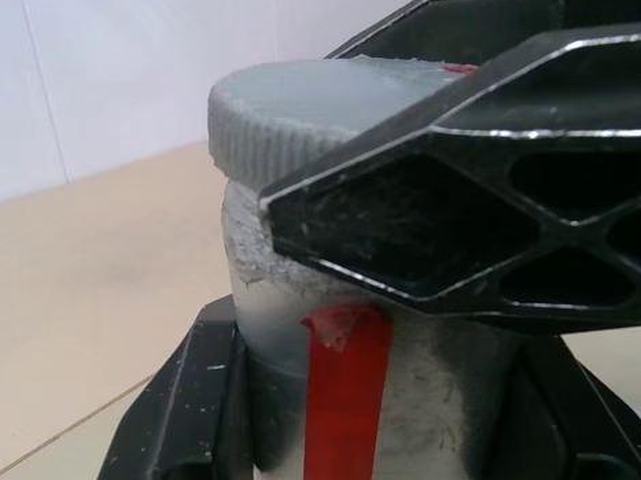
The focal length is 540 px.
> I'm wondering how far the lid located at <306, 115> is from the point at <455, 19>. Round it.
0.04 metres
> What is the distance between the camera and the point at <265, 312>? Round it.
0.07 metres
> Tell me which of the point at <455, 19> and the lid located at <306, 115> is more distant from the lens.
the point at <455, 19>
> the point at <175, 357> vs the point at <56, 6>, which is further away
the point at <56, 6>
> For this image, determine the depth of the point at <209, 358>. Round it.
0.07 metres
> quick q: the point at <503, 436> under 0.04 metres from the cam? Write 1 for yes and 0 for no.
0
